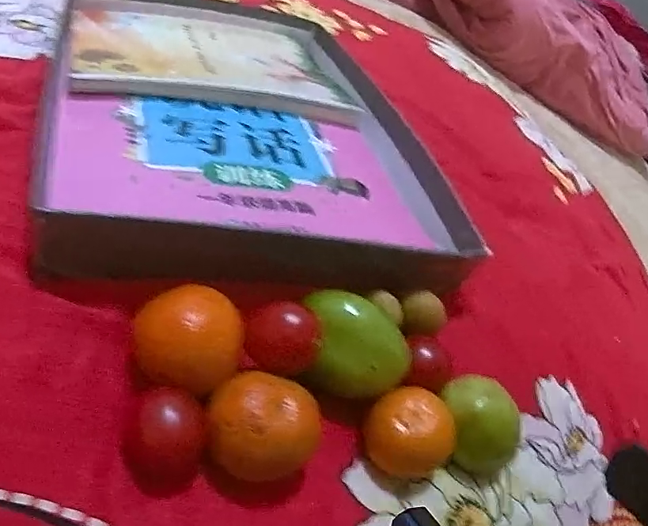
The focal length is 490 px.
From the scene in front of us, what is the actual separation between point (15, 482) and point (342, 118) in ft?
1.018

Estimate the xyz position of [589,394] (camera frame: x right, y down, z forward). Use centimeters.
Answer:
(18.3, 7.3, 28.5)

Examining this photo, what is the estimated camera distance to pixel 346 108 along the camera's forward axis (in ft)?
1.138

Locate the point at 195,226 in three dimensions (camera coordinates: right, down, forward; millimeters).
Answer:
(-47, -14, 179)

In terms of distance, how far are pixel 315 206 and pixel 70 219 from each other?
0.457 ft

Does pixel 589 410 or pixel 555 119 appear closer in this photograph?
pixel 589 410

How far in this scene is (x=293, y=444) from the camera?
0.156 meters

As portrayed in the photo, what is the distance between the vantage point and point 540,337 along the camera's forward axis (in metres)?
0.287

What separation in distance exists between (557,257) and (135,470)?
13.85 inches

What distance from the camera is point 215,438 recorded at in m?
0.151

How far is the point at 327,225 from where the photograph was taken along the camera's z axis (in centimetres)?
26.0

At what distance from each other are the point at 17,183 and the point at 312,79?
0.242 m

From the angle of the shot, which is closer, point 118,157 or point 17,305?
point 17,305

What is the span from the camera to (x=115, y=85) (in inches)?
10.47

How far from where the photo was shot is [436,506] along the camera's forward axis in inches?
7.36

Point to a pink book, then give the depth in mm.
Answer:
[124, 179], 223 mm

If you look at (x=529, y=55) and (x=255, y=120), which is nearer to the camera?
(x=255, y=120)

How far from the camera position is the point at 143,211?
8.38 inches
